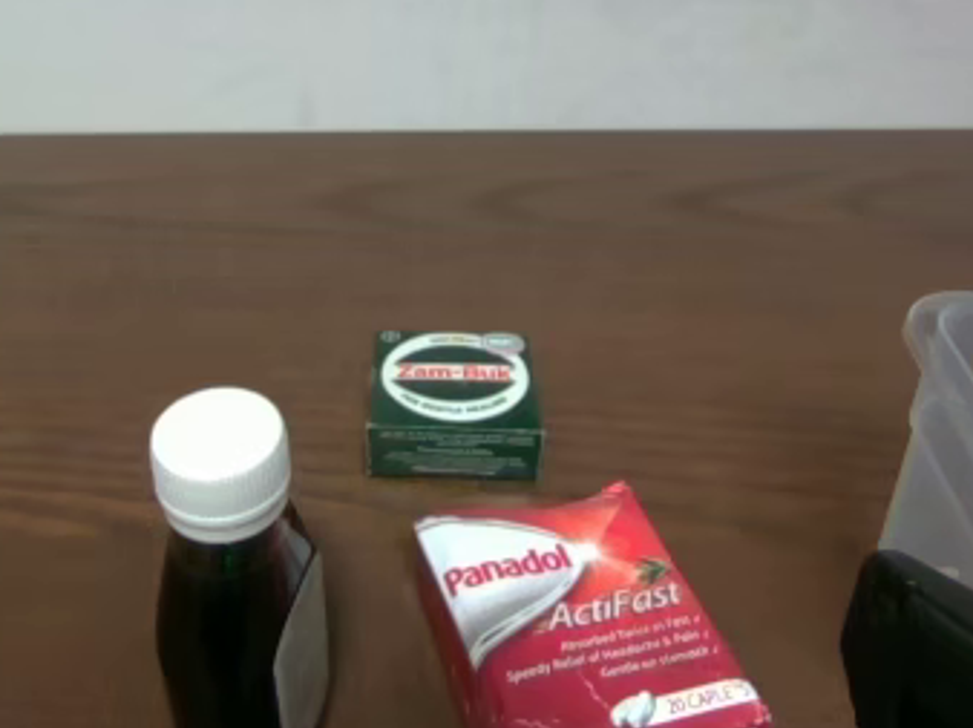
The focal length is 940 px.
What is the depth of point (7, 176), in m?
0.575
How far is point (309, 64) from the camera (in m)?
0.598
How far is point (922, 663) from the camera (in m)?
0.082
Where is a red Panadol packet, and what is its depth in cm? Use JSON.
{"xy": [611, 703], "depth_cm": 22.8}
